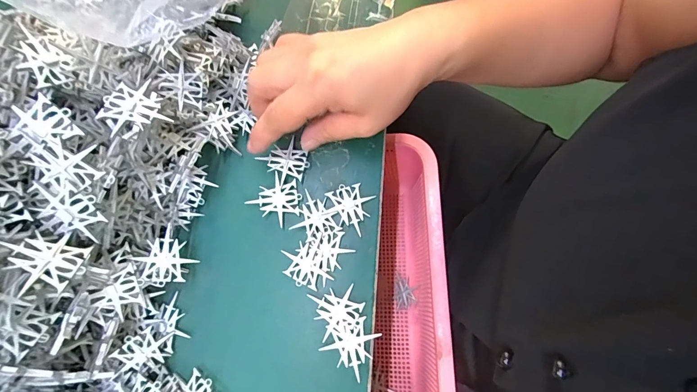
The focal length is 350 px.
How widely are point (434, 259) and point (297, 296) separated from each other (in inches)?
5.28

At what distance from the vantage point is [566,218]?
0.614 ft

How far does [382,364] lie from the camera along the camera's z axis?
1.222 ft

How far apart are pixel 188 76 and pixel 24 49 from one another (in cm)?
8.5

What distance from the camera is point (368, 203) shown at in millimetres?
266

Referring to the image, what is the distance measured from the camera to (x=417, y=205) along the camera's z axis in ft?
1.315

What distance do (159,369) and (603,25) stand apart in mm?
396

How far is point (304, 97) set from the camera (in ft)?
0.698

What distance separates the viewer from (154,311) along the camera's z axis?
248 mm

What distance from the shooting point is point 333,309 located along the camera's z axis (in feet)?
0.811

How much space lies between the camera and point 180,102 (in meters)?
0.248

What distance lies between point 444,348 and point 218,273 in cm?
19.4

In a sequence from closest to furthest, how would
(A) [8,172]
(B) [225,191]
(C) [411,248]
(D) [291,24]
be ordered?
1. (A) [8,172]
2. (B) [225,191]
3. (D) [291,24]
4. (C) [411,248]

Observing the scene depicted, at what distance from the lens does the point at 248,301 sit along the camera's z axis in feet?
0.849

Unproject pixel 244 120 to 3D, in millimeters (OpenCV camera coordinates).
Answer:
(-83, -60, 277)

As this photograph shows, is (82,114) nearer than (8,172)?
No

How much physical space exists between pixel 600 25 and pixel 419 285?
26.9 centimetres

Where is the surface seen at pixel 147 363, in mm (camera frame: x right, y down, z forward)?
(-137, 114, 238)

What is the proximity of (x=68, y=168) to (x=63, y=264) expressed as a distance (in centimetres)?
5.1

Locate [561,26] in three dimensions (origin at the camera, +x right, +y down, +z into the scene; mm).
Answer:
(150, -120, 246)

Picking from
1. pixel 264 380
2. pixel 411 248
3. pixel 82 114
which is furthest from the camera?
pixel 411 248

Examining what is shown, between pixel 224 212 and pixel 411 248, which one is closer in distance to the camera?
pixel 224 212
